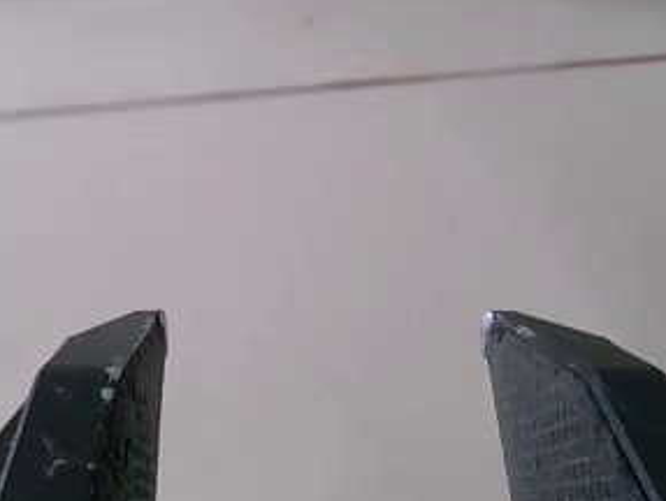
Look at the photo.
Tell me the distance from the viewpoint to the spot at pixel (541, 485). [mm]
Answer:
88
How far is the spot at pixel (35, 478) from me, looking through this camera? [mm]
Answer:
65
Tell me the distance from the viewpoint to the spot at pixel (381, 138). [mm]
Answer:
297
What depth does the camera see the spot at pixel (145, 147) at? [mm]
Answer:
281
What's the camera's distance to the spot at pixel (585, 75)? [mm]
Answer:
343
Of the spot at pixel (572, 476) and the spot at pixel (309, 84), which sits deeper in the scene?
Answer:
spot at pixel (309, 84)
Please give distance of the spot at pixel (309, 84) from the spot at pixel (145, 147). [mm]
Answer:
69
